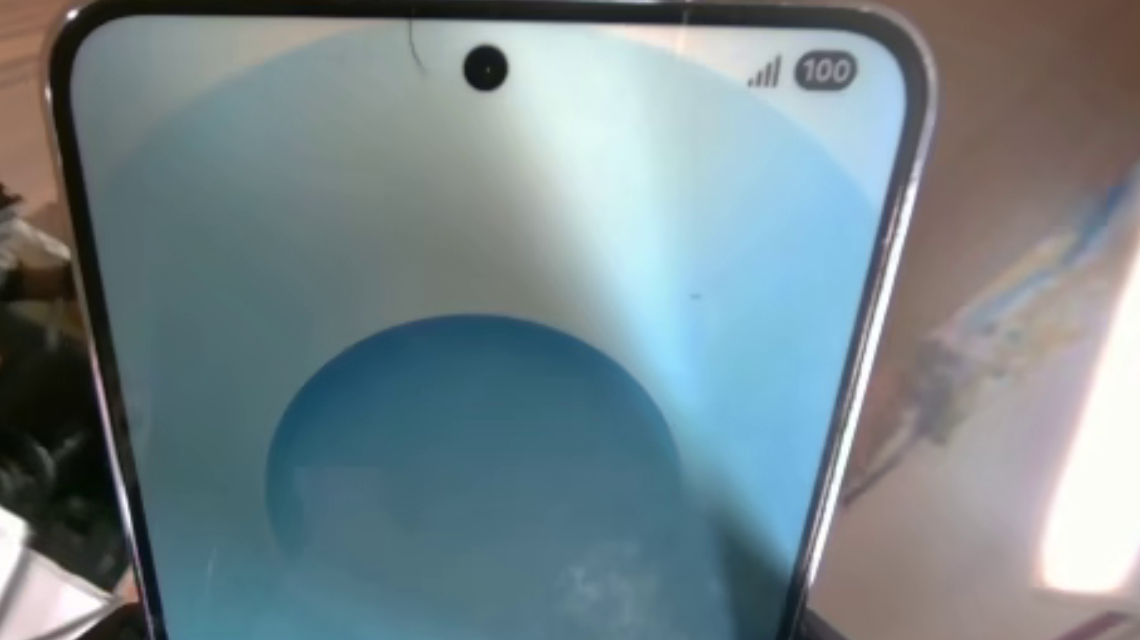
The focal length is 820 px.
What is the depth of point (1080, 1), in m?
0.711
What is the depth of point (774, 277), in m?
0.069
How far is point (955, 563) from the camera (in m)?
2.327
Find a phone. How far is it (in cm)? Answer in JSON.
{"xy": [490, 227], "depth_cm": 6.8}
